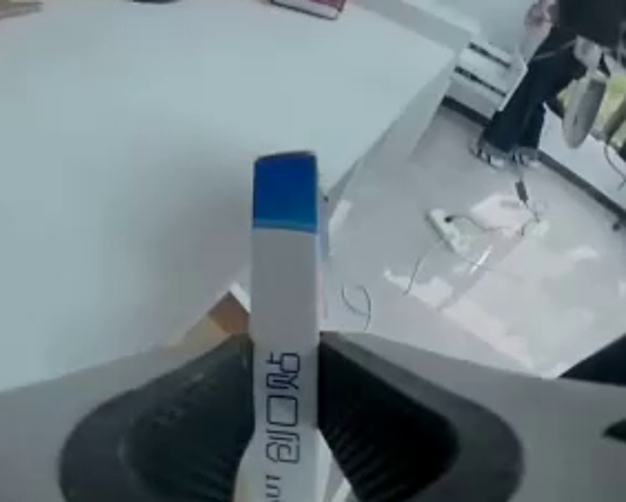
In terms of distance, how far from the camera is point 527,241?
1.699 meters

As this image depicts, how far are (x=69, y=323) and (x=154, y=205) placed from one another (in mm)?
99

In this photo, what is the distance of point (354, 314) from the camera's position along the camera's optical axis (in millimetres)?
1128

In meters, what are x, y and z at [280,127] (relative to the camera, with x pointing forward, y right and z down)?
(0.328, -0.033, -0.127)

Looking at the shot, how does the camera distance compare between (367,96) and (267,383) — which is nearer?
(267,383)

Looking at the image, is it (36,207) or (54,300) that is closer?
(54,300)

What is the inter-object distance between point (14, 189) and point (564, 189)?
298.4cm

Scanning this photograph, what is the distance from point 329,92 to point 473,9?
229.7 cm

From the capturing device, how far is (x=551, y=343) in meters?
1.366

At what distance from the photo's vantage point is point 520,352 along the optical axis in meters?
1.281

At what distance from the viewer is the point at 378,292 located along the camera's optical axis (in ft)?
3.963

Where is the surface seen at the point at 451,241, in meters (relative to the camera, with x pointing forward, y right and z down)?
(1.464, 0.617, -0.028)

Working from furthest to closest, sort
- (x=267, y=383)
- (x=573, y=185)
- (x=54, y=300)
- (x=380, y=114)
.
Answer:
(x=573, y=185) → (x=380, y=114) → (x=54, y=300) → (x=267, y=383)

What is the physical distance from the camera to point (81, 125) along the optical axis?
239 mm

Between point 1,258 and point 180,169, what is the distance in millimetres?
146

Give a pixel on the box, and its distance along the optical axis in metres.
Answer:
[283, 327], 0.108 metres

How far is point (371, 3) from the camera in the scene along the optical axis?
1171 millimetres

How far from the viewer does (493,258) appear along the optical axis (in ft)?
4.998
